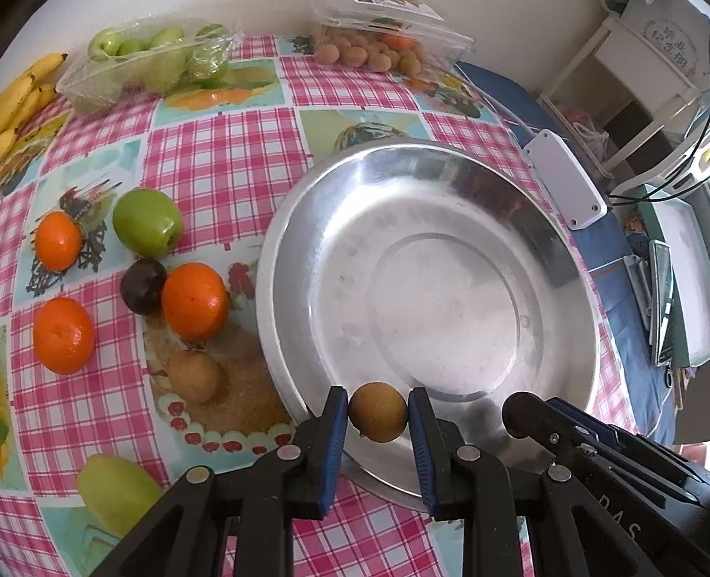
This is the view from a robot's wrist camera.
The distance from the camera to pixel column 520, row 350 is 19.2 cm.
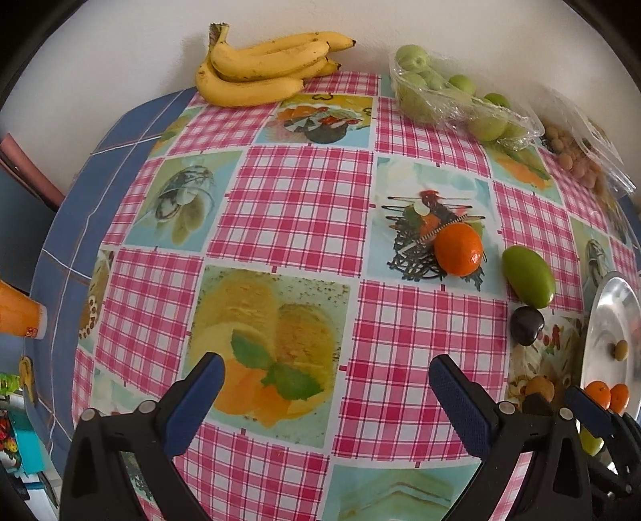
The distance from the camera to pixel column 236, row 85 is 22.8 cm.
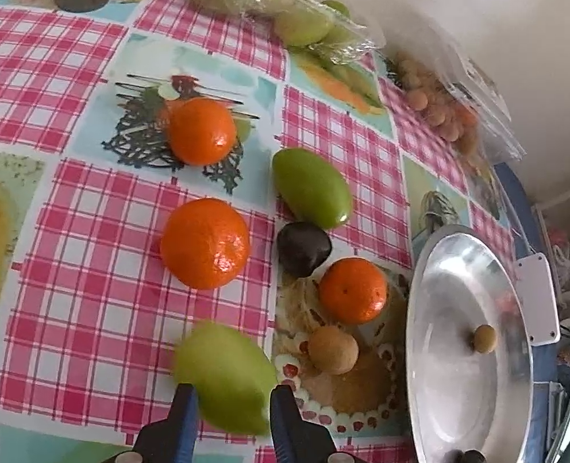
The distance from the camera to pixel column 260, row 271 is 19.0 cm.
